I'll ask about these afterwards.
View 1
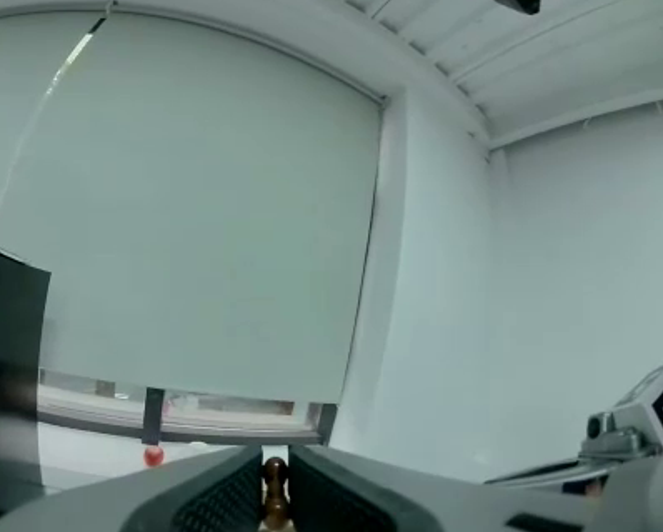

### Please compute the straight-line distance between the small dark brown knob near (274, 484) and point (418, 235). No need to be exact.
Approximately 137 cm.

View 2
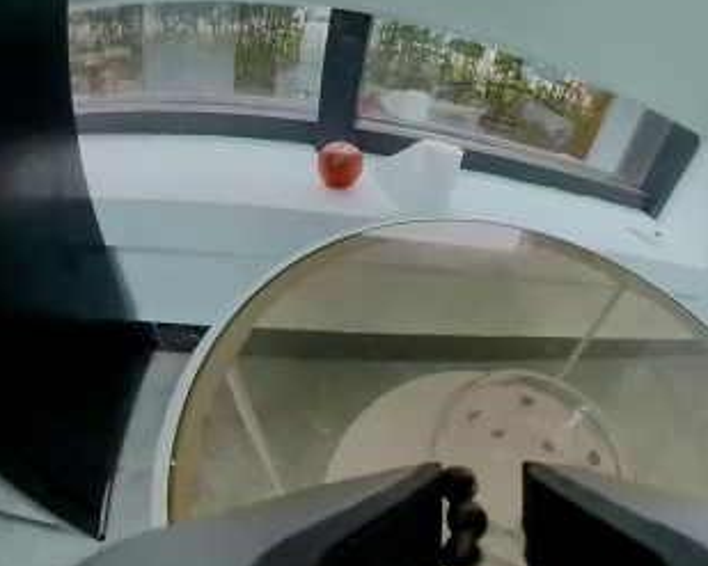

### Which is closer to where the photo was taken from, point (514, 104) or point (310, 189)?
Point (310, 189).

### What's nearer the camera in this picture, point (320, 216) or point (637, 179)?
Point (320, 216).

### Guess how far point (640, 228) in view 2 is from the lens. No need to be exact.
Approximately 68 cm.

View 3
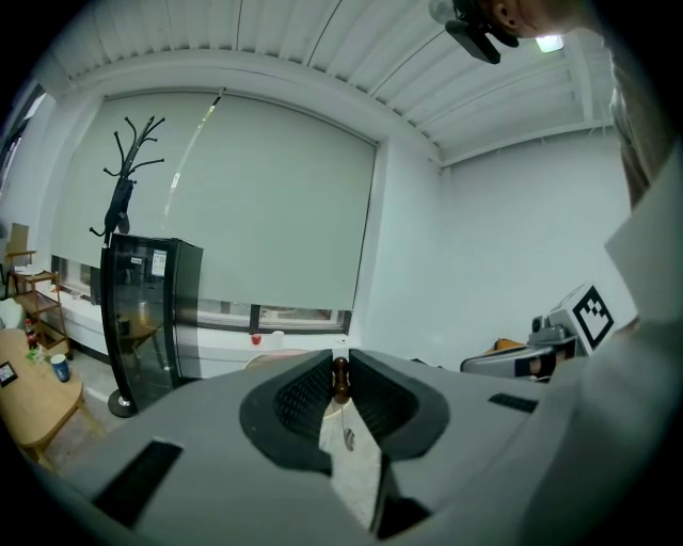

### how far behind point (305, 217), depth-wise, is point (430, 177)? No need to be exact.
Approximately 46 cm.

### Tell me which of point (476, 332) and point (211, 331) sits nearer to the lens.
Point (211, 331).

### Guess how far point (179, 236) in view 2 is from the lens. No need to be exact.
Approximately 62 cm.

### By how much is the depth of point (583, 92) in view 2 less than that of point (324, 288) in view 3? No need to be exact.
68 cm.

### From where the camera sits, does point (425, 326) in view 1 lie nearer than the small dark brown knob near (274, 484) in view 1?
No.

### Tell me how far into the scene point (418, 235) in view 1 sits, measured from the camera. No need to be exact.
Approximately 134 cm.

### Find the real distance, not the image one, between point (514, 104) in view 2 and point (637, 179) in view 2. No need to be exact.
Approximately 47 cm.

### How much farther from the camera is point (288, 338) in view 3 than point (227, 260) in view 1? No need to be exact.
34 cm.

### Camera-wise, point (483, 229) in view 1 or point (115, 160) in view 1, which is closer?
Point (115, 160) in view 1.

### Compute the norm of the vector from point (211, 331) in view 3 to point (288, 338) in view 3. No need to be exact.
Approximately 66 cm.

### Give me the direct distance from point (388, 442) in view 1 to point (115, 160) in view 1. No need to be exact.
Approximately 180 cm.

